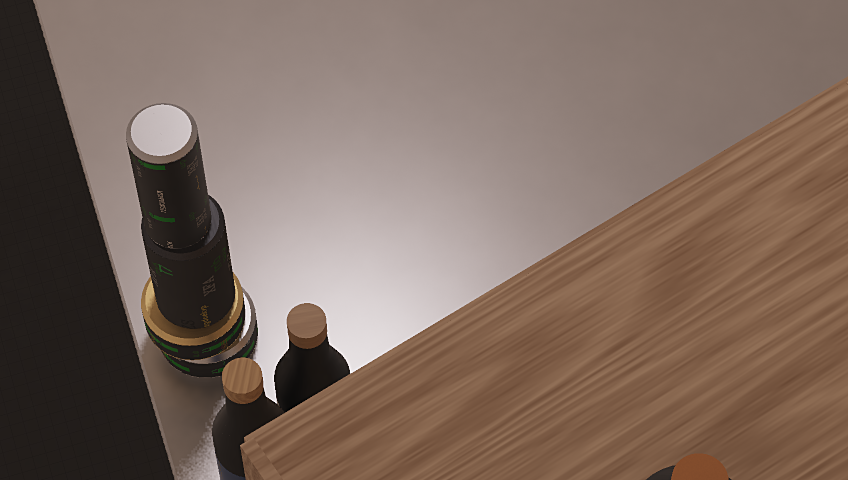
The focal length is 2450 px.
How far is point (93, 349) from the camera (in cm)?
302.2
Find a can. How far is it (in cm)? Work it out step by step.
Position in the image: (193, 276)
Edge pixels: (150, 273), (229, 256)
Apparent size = sqrt((229 - 150)**2 + (273 - 256)**2) = 81 px
Actual size ~ 6.5 cm
Depth = focal length * actual size / apparent size = 2450 * 6.5 / 81 = 196.6 cm
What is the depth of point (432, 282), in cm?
212.1
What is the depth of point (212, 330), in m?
2.02
